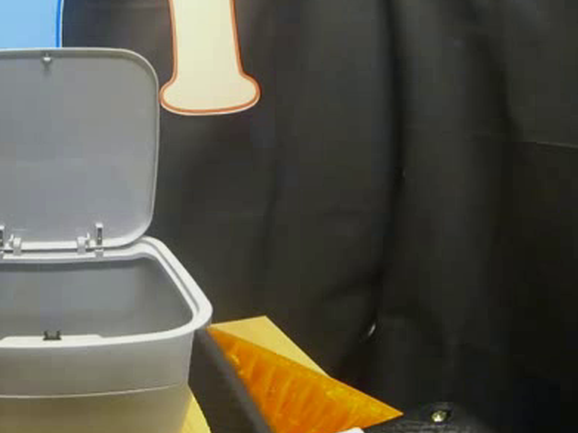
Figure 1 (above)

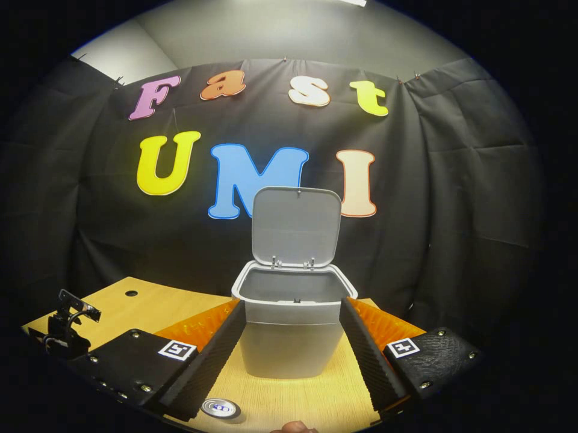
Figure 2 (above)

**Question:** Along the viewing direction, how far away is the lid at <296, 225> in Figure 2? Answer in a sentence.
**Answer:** That's 42 centimetres.

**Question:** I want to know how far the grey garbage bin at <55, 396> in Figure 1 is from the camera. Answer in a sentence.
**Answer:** I'd say 23 centimetres.

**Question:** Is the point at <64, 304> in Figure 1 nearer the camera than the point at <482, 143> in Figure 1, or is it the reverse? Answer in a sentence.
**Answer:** The nearer one is the point at <64, 304> in Figure 1.

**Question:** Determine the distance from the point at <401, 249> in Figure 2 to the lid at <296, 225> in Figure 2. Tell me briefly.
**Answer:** About 56 centimetres apart.

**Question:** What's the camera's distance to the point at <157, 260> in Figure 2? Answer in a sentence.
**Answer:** I'd say 63 centimetres.

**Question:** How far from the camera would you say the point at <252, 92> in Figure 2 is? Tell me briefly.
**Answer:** 65 centimetres or so.

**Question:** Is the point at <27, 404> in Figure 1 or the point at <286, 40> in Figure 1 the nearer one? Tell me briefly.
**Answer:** Should be the point at <27, 404> in Figure 1.

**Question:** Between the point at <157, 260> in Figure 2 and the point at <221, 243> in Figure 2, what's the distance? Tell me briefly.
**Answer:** roughly 31 centimetres

